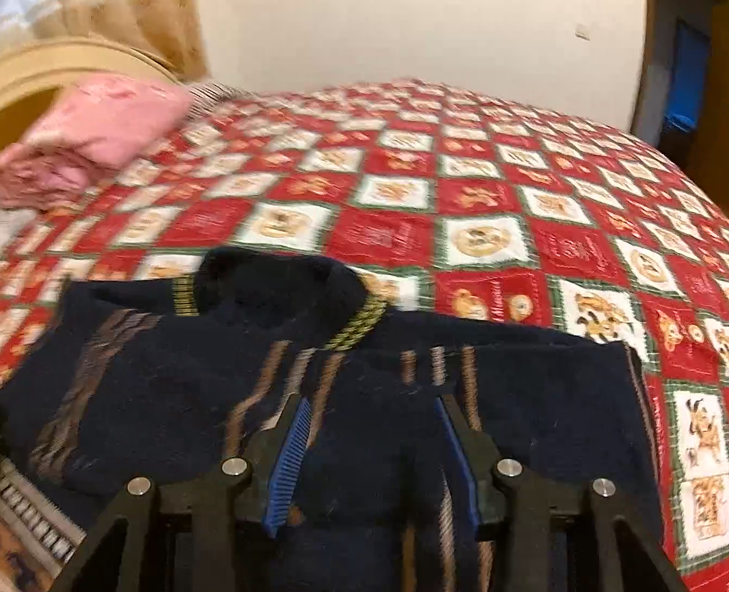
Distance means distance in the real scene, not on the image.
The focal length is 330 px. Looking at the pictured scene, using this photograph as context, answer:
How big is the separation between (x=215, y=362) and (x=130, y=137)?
0.722 metres

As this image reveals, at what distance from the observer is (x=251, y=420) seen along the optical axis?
0.161 meters

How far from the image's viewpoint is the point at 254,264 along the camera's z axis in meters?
0.246

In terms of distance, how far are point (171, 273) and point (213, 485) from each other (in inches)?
10.46

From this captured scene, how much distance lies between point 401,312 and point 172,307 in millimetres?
174

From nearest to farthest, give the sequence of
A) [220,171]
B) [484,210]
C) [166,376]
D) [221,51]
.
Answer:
[166,376] < [484,210] < [220,171] < [221,51]

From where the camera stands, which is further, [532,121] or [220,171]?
[532,121]

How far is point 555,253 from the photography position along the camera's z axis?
0.268 metres

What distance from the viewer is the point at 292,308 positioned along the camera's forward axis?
223 millimetres

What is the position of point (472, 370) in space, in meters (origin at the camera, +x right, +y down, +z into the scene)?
(0.060, 0.041, 0.176)

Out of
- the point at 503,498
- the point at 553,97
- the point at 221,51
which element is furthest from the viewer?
the point at 553,97

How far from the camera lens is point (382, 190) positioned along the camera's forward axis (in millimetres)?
375

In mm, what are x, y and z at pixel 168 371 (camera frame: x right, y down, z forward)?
(-122, 45, 177)

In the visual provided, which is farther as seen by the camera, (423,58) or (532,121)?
(423,58)

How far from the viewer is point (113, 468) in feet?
0.427

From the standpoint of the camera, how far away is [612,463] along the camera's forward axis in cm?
11.7

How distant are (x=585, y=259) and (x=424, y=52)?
1.668m

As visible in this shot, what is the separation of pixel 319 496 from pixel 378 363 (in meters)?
0.081

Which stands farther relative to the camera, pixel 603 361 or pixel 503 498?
pixel 603 361

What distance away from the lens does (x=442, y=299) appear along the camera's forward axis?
24.3cm

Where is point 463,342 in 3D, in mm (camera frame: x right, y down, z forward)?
(59, 27, 191)

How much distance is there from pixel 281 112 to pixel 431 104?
1.254ft

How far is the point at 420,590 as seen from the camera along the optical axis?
3.94 inches
